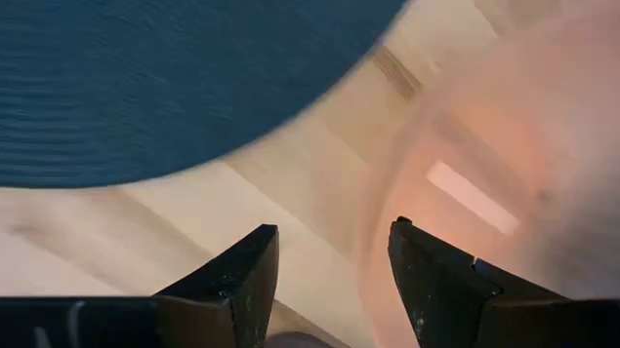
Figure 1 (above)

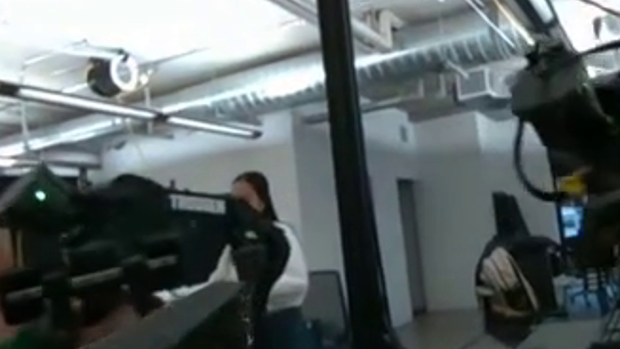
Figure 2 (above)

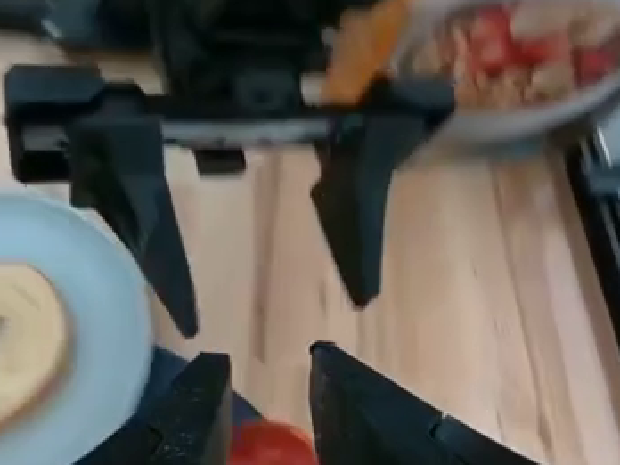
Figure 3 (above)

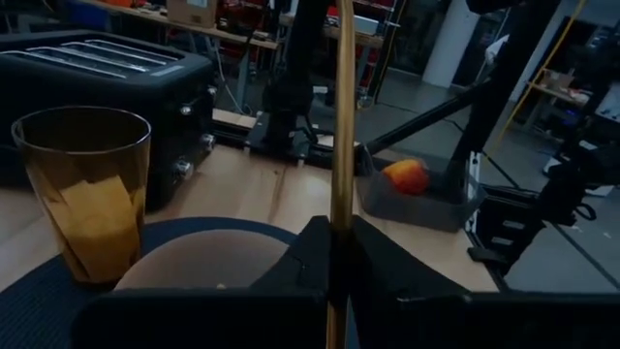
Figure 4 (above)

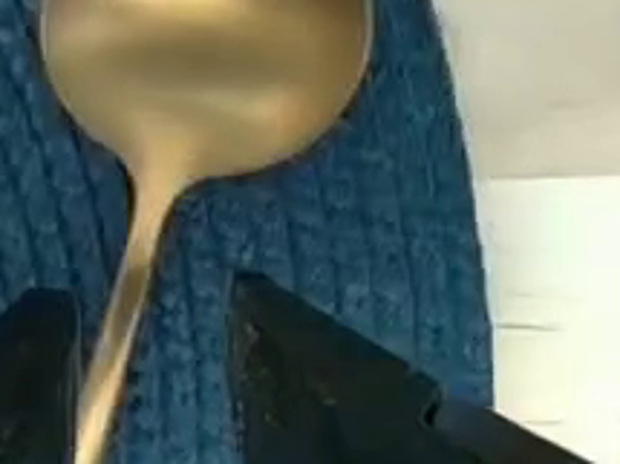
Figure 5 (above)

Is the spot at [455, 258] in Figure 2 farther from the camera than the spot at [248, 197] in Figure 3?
yes
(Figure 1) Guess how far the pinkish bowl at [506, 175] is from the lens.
17.9 cm
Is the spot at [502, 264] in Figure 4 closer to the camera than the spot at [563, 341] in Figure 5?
no
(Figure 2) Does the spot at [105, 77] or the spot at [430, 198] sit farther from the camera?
the spot at [430, 198]
